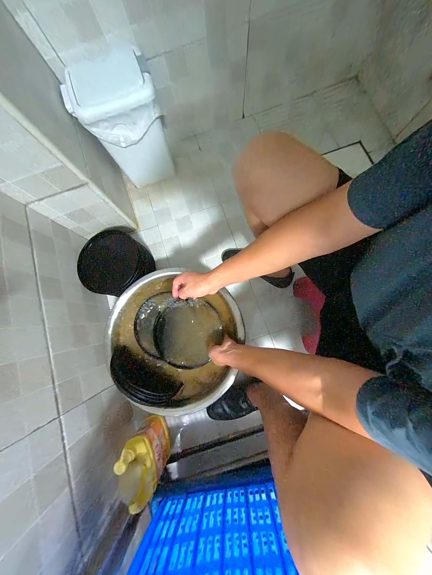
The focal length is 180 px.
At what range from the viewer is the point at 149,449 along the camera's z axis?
0.541 metres

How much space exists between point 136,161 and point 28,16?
371 millimetres

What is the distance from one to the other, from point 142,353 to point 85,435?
0.787 ft

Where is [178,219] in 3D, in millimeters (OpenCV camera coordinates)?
(-163, -298, 810)

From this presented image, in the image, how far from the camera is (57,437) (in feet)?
1.418

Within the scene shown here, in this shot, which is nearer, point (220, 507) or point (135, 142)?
point (220, 507)

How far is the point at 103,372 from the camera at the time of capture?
60.5 cm

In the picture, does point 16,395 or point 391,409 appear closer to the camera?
point 391,409

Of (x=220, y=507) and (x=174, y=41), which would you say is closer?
(x=220, y=507)

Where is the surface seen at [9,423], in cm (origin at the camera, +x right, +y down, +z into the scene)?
(-40.8, 27.0, 36.6)

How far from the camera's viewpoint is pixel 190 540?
1.211 ft

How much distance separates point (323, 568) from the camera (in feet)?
0.765

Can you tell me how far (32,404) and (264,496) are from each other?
1.957ft

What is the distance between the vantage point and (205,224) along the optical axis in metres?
0.819

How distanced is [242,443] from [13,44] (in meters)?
1.396

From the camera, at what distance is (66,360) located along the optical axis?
20.63 inches

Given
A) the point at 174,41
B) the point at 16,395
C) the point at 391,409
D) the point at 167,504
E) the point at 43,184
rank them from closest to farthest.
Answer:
the point at 391,409 → the point at 16,395 → the point at 167,504 → the point at 43,184 → the point at 174,41

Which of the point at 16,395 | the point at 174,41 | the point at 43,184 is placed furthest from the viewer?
the point at 174,41

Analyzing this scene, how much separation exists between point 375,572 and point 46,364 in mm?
696

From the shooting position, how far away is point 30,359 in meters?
0.450

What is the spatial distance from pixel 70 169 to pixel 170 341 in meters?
0.573

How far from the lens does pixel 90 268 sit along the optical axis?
661 mm

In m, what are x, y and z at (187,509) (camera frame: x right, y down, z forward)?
(-0.067, 0.528, 0.440)
